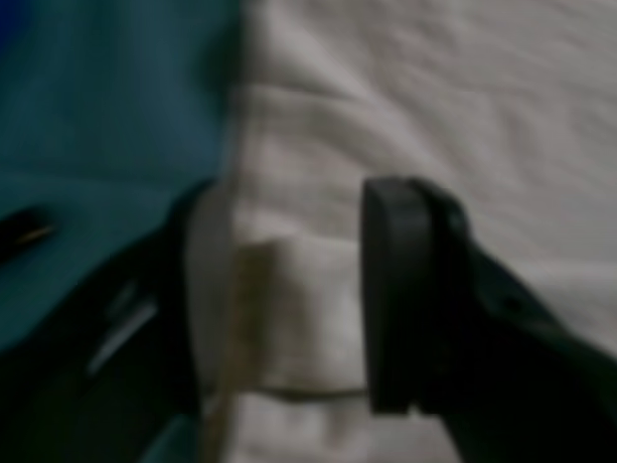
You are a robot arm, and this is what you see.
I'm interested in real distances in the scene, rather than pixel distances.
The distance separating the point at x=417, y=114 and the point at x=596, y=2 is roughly 108 millimetres.
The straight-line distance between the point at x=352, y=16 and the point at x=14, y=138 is 153 millimetres.
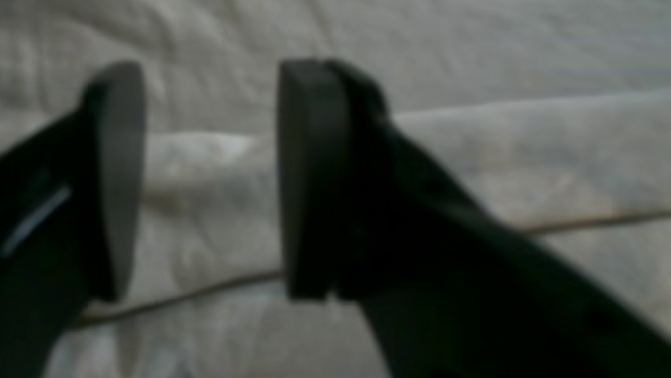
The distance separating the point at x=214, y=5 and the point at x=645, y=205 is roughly 167 millimetres.
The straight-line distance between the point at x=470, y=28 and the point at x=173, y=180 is 122 millimetres.
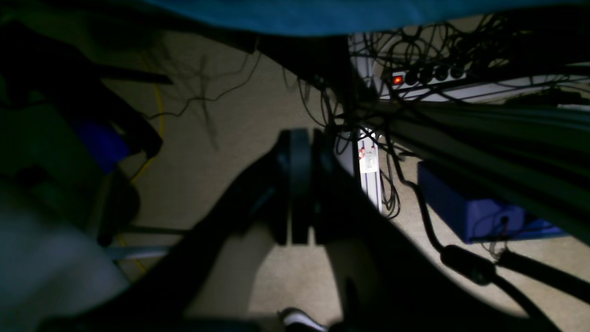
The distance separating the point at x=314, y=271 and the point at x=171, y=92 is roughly 769 millimetres.
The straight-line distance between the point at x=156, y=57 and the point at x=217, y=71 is 198 millimetres.
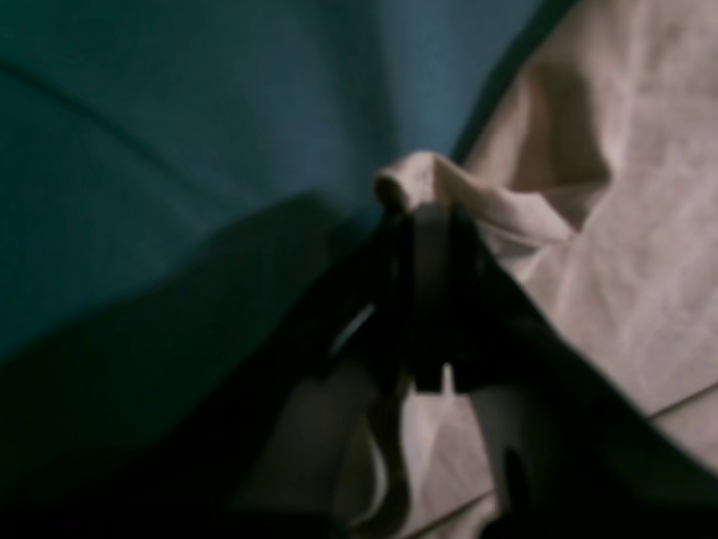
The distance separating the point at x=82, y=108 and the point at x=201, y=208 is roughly 34 millimetres.
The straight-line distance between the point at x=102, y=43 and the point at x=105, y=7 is 8 millimetres.
